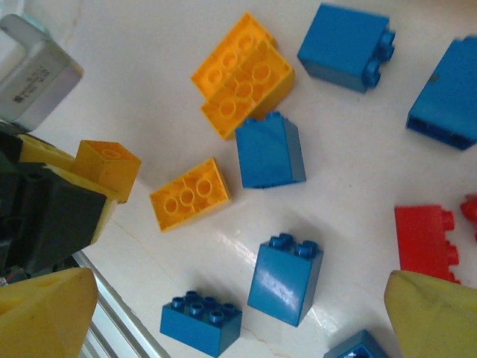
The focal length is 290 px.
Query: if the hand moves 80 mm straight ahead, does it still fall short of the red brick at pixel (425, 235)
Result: no
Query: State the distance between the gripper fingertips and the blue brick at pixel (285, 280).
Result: 78 mm
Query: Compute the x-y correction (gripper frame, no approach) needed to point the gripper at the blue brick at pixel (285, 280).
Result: right: 25 mm / down: 52 mm
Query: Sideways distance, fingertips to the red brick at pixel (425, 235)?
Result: right: 85 mm
